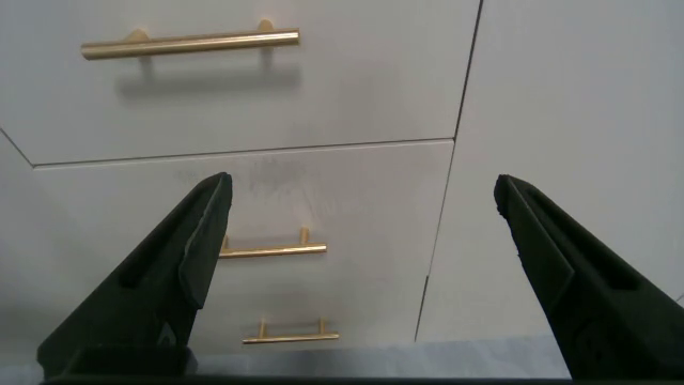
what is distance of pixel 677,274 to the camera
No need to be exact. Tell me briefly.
Approximately 57 cm.
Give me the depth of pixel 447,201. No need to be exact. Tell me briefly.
42 cm or so.
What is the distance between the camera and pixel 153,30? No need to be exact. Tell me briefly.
Pixel 153,30 sits about 27 cm away.
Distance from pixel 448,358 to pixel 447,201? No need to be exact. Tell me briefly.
Somewhere around 45 cm.
